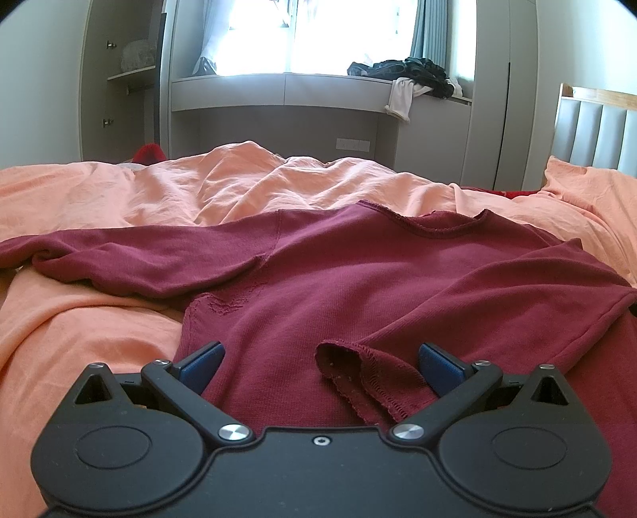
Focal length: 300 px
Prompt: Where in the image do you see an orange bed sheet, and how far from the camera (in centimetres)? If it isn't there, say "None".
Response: (80, 318), 12.1cm

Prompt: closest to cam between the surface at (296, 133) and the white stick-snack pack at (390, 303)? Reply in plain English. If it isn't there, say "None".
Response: None

